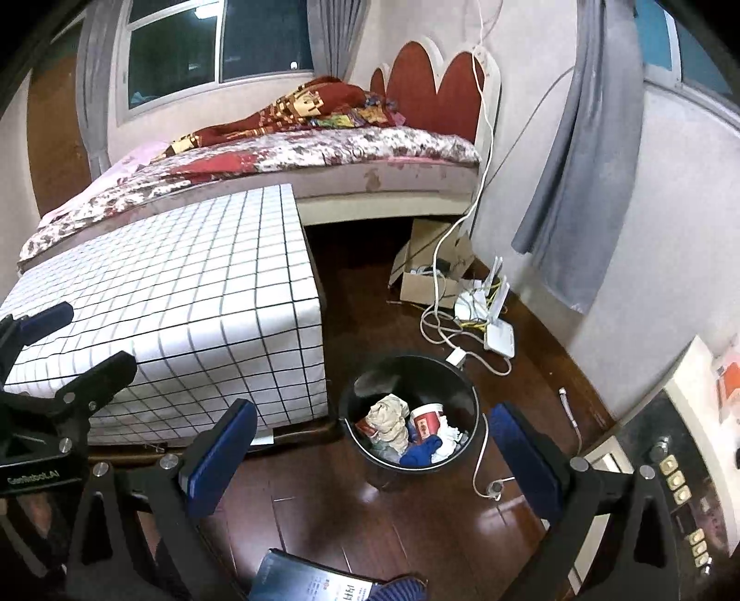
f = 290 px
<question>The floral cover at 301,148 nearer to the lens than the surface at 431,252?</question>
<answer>Yes.</answer>
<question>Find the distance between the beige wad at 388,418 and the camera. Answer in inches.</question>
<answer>That's 20.3 in.</answer>
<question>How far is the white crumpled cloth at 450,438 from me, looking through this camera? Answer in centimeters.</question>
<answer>47.2 cm, roughly.</answer>
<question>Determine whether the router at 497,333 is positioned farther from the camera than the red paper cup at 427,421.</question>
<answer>Yes.</answer>
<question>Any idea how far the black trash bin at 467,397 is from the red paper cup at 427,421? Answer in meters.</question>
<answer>Straight line: 0.094 m.</answer>
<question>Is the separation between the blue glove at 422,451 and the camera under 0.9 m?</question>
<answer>Yes.</answer>
